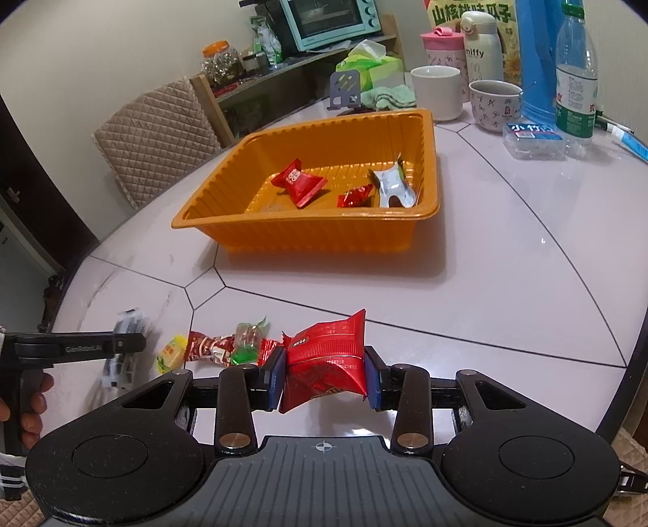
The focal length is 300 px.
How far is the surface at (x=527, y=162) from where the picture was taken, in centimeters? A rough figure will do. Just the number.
31
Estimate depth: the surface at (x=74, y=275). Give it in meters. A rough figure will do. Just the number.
0.49
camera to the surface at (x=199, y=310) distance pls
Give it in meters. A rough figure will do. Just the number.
0.31
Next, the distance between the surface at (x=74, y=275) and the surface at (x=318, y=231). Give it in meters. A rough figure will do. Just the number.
0.57
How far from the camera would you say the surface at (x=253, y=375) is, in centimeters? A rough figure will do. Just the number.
9
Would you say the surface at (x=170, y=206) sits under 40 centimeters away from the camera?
no
